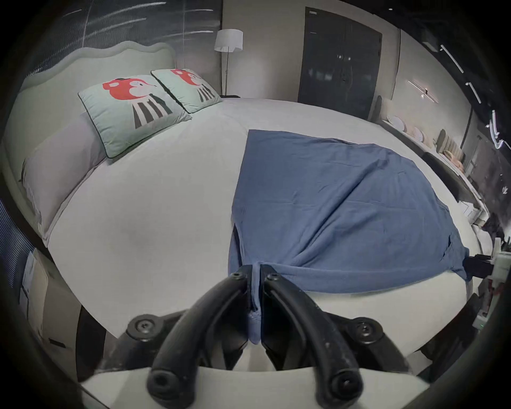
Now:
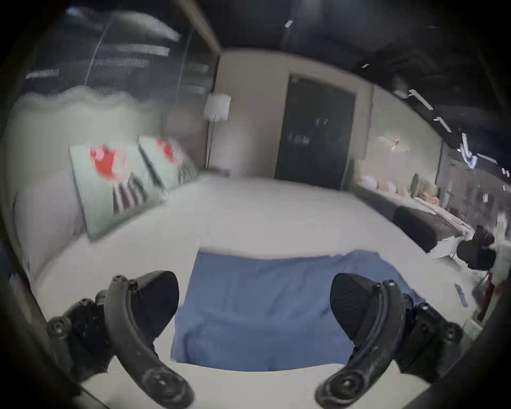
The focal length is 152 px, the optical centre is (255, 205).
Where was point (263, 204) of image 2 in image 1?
[295, 116]
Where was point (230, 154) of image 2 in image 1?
[247, 86]
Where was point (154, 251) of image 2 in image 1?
[185, 149]
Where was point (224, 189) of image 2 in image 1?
[250, 107]
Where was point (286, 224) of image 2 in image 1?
[324, 130]
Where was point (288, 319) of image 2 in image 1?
[354, 197]
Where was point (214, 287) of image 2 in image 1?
[262, 167]
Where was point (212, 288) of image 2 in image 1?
[260, 167]
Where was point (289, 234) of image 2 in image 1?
[329, 137]
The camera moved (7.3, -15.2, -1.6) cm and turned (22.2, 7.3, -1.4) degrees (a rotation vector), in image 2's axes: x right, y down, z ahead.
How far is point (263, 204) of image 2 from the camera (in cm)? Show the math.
In image 1: (295, 116)
Lens distortion: too large to triangulate
Depth ≈ 82.6 cm
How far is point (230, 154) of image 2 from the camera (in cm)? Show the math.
In image 1: (247, 86)
Lens distortion: too large to triangulate
Depth ≈ 274.3 cm
